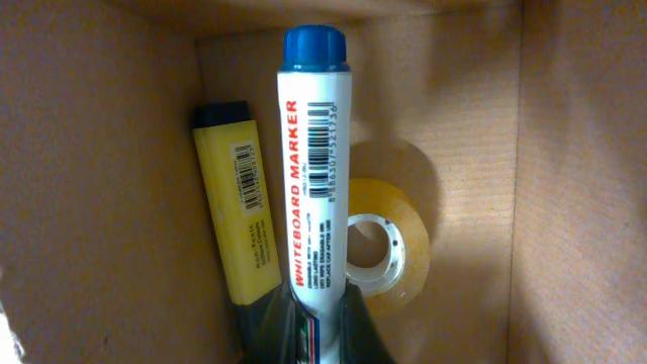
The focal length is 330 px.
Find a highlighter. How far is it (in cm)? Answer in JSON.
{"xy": [225, 134], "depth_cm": 12.8}
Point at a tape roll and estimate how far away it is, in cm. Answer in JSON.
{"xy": [389, 282], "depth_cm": 14.3}
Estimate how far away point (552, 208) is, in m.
0.117
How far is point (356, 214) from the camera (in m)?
0.136
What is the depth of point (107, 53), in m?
0.091
